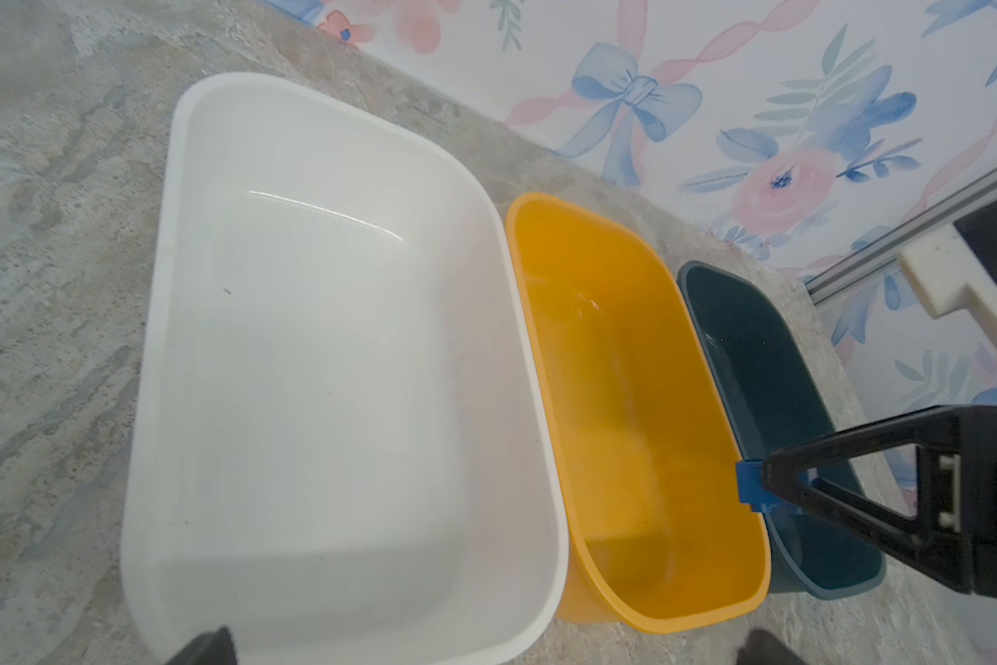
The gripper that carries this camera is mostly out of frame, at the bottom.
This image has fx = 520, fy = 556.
Query: Ignoring left-right and up-down, how far ahead of the fingers along the gripper's pointing direction is the smooth yellow-orange plastic tub @ 670,553?
[A] 31.9 cm
[B] 19.6 cm
[C] 12.0 cm
Result: B
Query: Along the approach axis only, how far from the fingertips to the white translucent plastic tub @ 343,514?
[A] 12.5 cm
[B] 6.8 cm
Result: A
Query: sideways move needed to align with the white translucent plastic tub @ 343,514?
[A] left by 6.2 cm
[B] right by 6.2 cm
Result: A
Query: Could you work out how far sideways the hand has to go to line up with the smooth yellow-orange plastic tub @ 670,553?
[A] right by 12.8 cm
[B] left by 12.8 cm
Result: A
